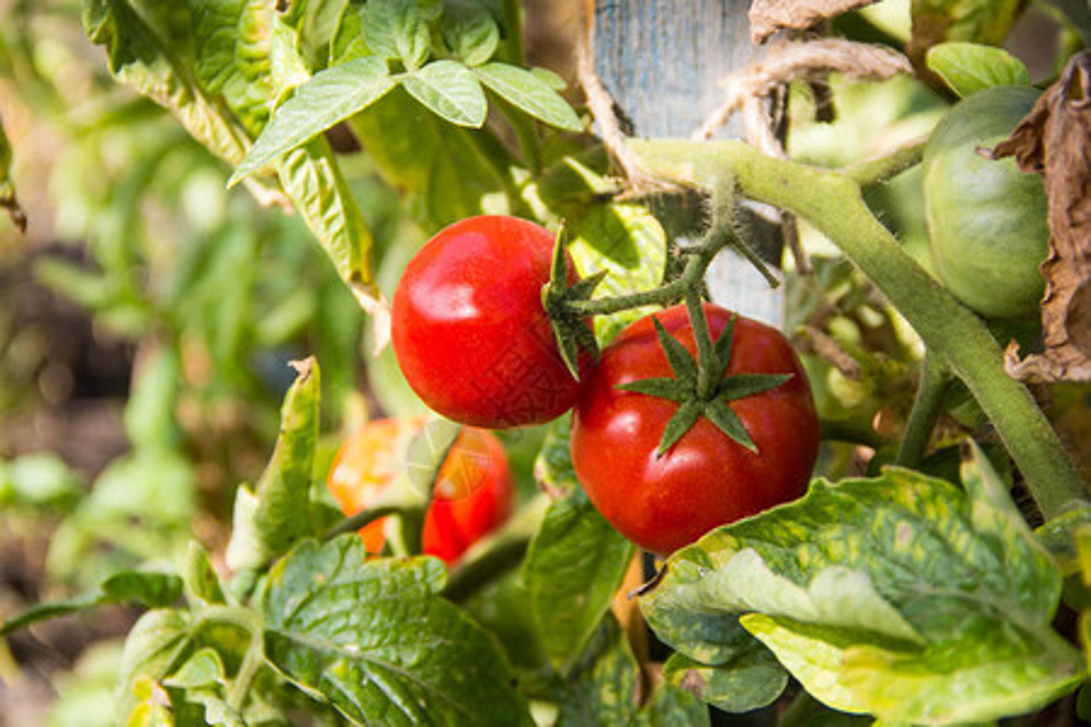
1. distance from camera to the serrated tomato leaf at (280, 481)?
45.2 cm
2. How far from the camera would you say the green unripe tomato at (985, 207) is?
37.9 cm
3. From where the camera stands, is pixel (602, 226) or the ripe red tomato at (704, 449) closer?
the ripe red tomato at (704, 449)
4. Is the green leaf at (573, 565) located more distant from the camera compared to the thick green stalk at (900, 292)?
yes
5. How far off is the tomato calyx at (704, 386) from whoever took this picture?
39.6 cm
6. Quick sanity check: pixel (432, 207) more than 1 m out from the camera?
no
